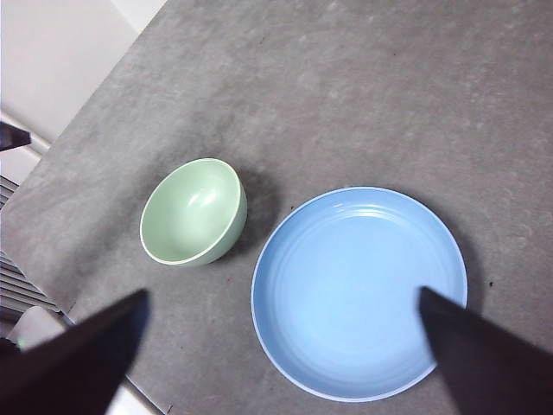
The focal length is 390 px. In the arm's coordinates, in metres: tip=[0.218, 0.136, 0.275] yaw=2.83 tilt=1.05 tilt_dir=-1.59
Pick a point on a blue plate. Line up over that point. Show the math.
Blue plate: pixel (342, 268)
Where the gripper would land: (423, 408)
Offset right in the image ~ -0.051 m
Offset up in the image ~ 0.124 m
Image right, in the arm's axes = (cos(yaw), sin(yaw)) = (cos(2.83), sin(2.83)) = (-0.952, 0.307)
Image up, in the arm's axes = (-sin(yaw), cos(yaw)) = (-0.307, -0.952)
Move = offset right * image right + offset up * image up = -0.051 * (-0.952, 0.307) + 0.124 * (-0.307, -0.952) = (0.010, -0.134) m
Target = tip + move = (0.218, 0.136) + (0.010, -0.134) = (0.228, 0.002) m
Length of the move = sqrt(0.010**2 + (-0.134)**2) = 0.134 m
Lined up before the move (within 0.02 m)? 0.134 >= 0.02, so no
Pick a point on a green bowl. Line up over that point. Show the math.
Green bowl: pixel (193, 220)
Where the gripper would land: (423, 408)
Offset right in the image ~ -0.240 m
Offset up in the image ~ 0.224 m
Image right, in the arm's axes = (cos(yaw), sin(yaw)) = (cos(2.83), sin(2.83)) = (-0.952, 0.307)
Image up, in the arm's axes = (-sin(yaw), cos(yaw)) = (-0.307, -0.952)
Move = offset right * image right + offset up * image up = -0.240 * (-0.952, 0.307) + 0.224 * (-0.307, -0.952) = (0.160, -0.287) m
Target = tip + move = (0.218, 0.136) + (0.160, -0.287) = (0.378, -0.151) m
Length of the move = sqrt(0.160**2 + (-0.287)**2) = 0.329 m
Lined up before the move (within 0.02 m)? 0.329 >= 0.02, so no
